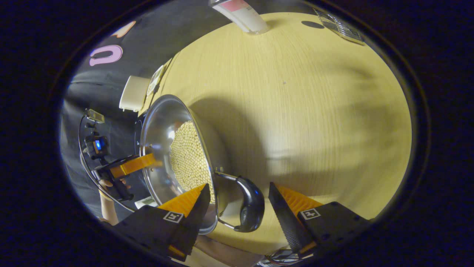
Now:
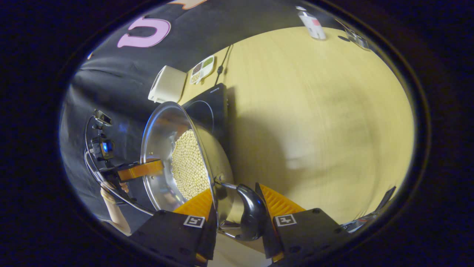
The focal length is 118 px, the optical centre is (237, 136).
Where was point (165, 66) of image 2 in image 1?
[130, 77]
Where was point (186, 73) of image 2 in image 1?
[147, 81]
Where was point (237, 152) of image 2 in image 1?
hidden
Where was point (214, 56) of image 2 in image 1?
[164, 66]
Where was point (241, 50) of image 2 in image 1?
[179, 61]
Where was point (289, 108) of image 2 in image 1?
[179, 143]
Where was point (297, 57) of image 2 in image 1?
[206, 72]
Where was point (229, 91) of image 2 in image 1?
hidden
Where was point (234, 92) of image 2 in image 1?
hidden
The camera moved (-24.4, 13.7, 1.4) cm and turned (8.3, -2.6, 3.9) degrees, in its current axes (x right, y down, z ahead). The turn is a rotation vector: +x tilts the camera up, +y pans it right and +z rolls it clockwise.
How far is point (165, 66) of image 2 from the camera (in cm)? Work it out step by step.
In image 1: (130, 77)
Lens distortion: too large to triangulate
Estimated depth ~ 44.2 cm
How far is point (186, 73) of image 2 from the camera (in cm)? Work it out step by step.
In image 1: (147, 81)
Lens distortion: too large to triangulate
Estimated depth ~ 57.1 cm
